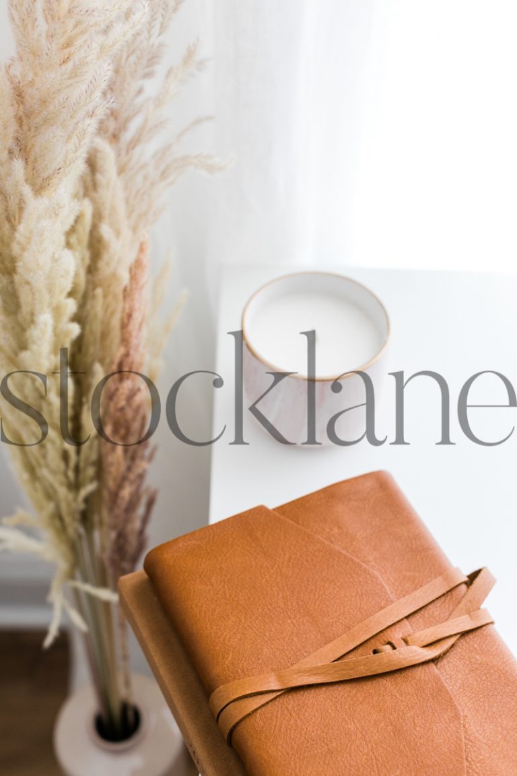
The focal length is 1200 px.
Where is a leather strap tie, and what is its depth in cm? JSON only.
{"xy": [371, 664], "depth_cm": 55.9}
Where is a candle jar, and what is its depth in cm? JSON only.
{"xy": [313, 357], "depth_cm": 67.5}
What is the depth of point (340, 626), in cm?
57.6
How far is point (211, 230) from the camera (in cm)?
78.8
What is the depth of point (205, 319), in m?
0.844
